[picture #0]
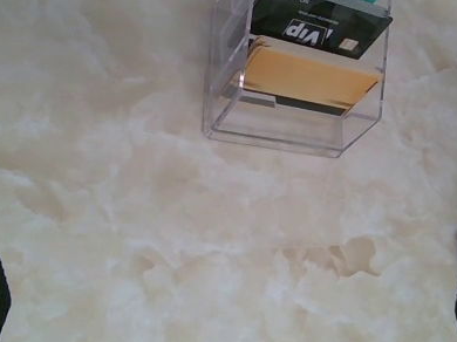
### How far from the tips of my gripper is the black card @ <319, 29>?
Measured from the fingertips, the black card @ <319, 29> is 222 millimeters away.

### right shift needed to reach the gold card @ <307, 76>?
Yes

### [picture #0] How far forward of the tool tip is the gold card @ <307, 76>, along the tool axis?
Only counting the approach direction, the gold card @ <307, 76> is forward of the fingertip plane by 195 millimeters.

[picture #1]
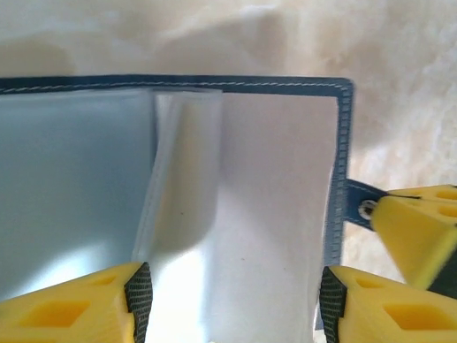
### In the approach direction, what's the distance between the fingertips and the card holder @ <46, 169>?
In the pointing direction, the distance still to close between the jaws and the card holder @ <46, 169> is 22 millimeters.

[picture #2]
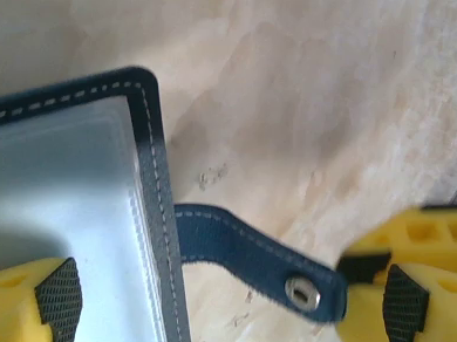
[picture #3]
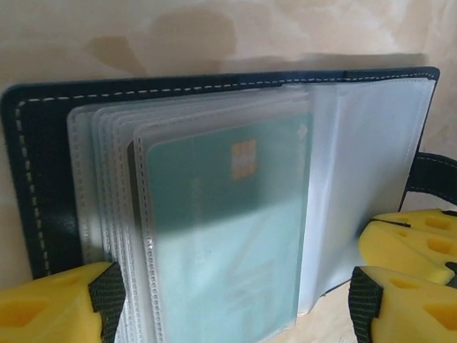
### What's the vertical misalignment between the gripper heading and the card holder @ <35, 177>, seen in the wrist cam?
Viewed through the wrist-mounted camera, the card holder @ <35, 177> is displaced vertically from the gripper's boresight by 32 millimeters up.

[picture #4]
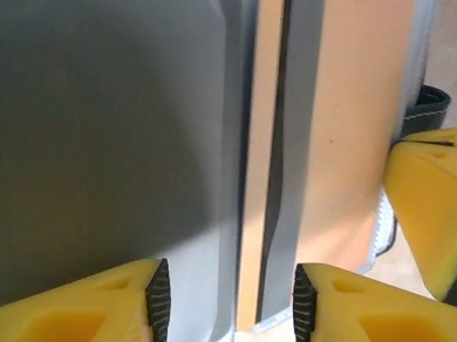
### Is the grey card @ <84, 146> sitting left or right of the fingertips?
With respect to the fingers, the grey card @ <84, 146> is located on the left.

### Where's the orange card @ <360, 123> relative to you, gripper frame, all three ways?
In the end effector's own frame, reaching the orange card @ <360, 123> takes a move of 35 millimeters right, 14 millimeters up and 44 millimeters forward.

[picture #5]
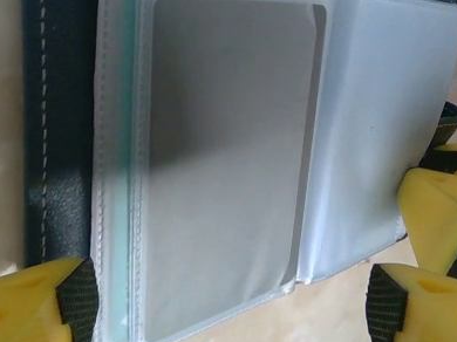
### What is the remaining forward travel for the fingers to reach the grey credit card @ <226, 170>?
The along-axis distance from the fingertips to the grey credit card @ <226, 170> works out to 30 millimeters.

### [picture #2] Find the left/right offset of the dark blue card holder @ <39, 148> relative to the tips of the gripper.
To be in line with the dark blue card holder @ <39, 148>, the fingertips should slide 36 millimeters left.

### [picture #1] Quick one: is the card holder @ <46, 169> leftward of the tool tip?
Yes

